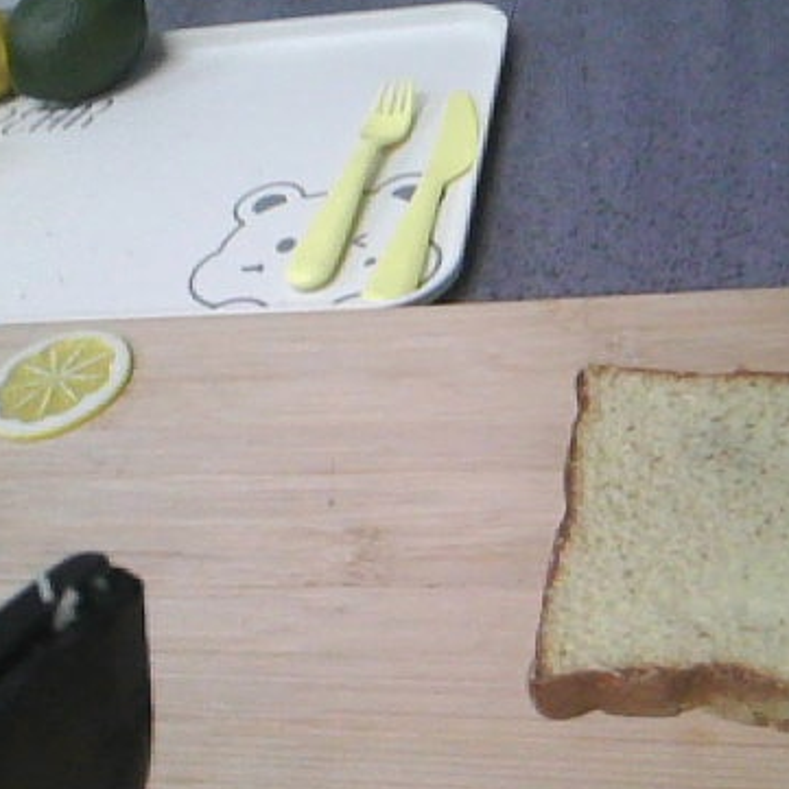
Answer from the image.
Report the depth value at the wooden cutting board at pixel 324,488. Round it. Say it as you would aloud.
thirty-six centimetres
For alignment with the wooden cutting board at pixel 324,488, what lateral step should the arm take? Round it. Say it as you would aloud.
left by six centimetres
